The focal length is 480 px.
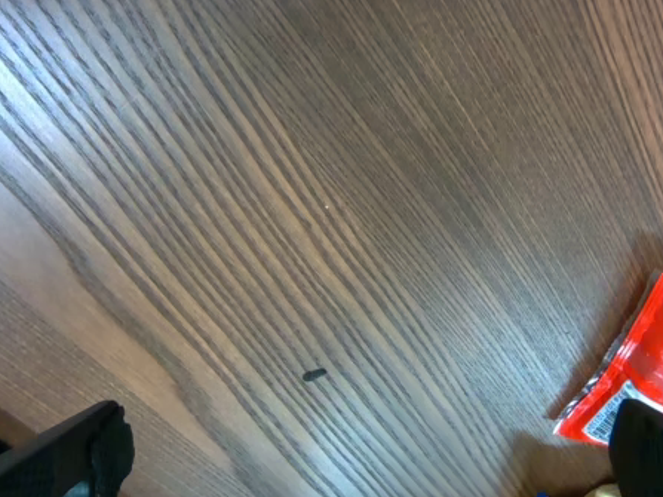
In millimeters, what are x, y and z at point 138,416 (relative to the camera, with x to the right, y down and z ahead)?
(-103, 90, 266)

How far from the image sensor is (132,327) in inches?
9.51

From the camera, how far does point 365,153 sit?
0.201 m

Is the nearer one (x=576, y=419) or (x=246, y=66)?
(x=246, y=66)

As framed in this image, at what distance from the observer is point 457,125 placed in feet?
0.639

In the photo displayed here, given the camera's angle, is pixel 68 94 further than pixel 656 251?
No

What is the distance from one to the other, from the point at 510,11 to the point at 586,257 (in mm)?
116

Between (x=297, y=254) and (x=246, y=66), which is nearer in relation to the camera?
(x=246, y=66)

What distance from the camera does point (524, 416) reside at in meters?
0.261

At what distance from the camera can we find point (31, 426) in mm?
271

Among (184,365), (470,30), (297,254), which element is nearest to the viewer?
(470,30)

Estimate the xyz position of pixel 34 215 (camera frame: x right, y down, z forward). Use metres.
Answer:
(-0.127, -0.014, 0.218)

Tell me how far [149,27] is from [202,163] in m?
0.053

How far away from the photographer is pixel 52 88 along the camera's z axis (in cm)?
19.5

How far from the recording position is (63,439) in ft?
0.261

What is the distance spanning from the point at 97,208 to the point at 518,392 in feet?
0.745

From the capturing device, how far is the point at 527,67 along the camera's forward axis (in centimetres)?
18.4

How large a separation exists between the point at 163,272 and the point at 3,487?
164 mm

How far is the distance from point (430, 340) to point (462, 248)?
2.07 inches

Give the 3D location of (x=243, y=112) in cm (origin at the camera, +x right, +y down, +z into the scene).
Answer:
(-3.4, -5.4, 19.6)

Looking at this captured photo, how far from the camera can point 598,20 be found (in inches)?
6.93

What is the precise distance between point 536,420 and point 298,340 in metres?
0.144

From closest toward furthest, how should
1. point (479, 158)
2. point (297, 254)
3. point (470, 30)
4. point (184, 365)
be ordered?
point (470, 30) < point (479, 158) < point (297, 254) < point (184, 365)
